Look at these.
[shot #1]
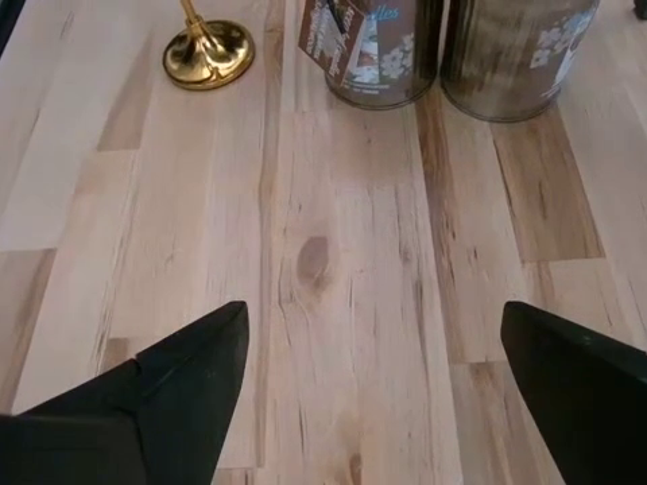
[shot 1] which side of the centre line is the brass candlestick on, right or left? Left
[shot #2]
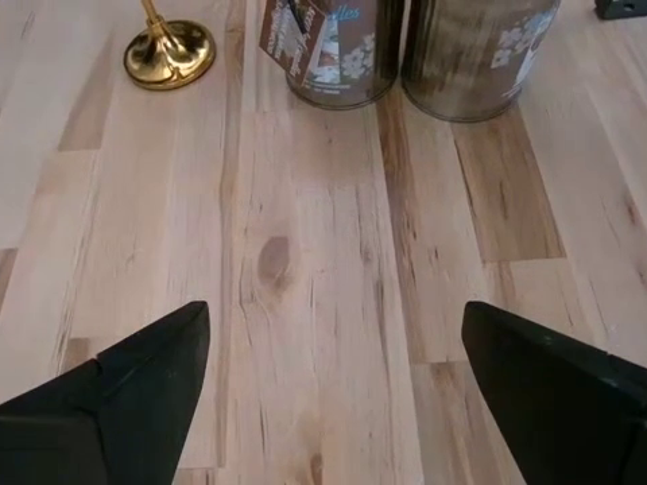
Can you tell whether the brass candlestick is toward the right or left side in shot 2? Left
